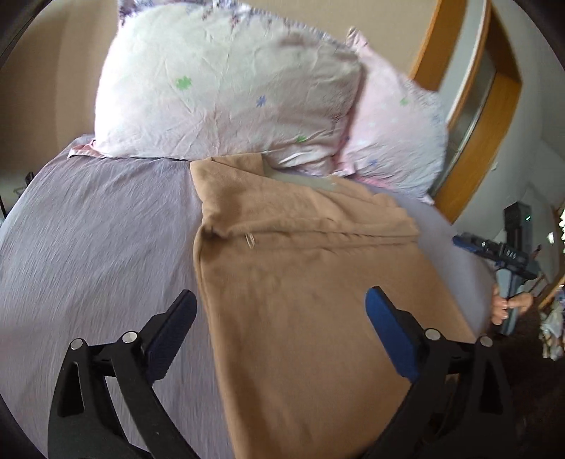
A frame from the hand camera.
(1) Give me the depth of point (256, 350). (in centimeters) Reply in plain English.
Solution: Depth: 15.3 cm.
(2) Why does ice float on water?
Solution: Ice is less dense than liquid water, so it floats.
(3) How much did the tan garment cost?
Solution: Can't tell from the photo.
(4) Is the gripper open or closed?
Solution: It's open.
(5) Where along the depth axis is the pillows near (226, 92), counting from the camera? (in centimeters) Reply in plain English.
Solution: Estimated at 29.7 cm.
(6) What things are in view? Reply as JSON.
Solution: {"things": ["tan garment", "pillows", "greyish-purple bedsheet", "gripper fingers", "hand holding a black device"]}
